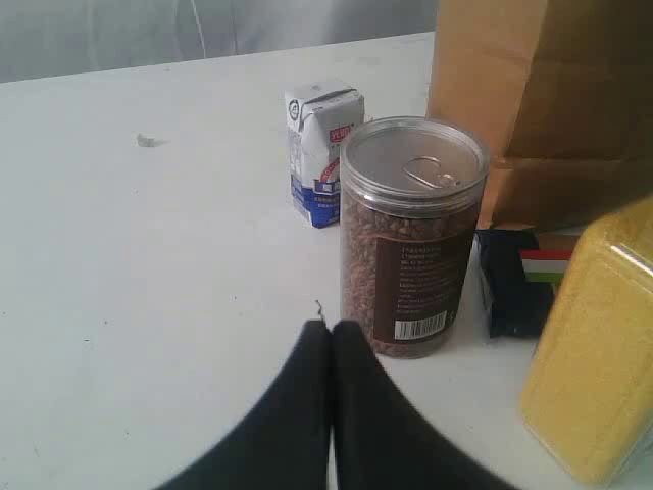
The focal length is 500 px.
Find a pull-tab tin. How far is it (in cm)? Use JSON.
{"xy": [413, 240], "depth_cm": 24.0}
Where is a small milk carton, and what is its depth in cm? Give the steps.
Position in the image: (321, 148)
Endpoints: (324, 83), (329, 226)
Apparent size = sqrt((329 - 324)^2 + (226 - 83)^2) = 143 px
True size ≈ 10.9 cm
Distance from the camera = focal length * true size / apparent size = 500 * 10.9 / 143 = 38.1 cm
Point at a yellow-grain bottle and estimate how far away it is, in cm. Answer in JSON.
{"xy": [597, 348], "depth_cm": 20.5}
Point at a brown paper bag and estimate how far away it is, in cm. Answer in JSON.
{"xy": [551, 102], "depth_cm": 30.5}
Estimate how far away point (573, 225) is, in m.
0.374
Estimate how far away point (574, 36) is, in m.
0.279
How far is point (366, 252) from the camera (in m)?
0.257
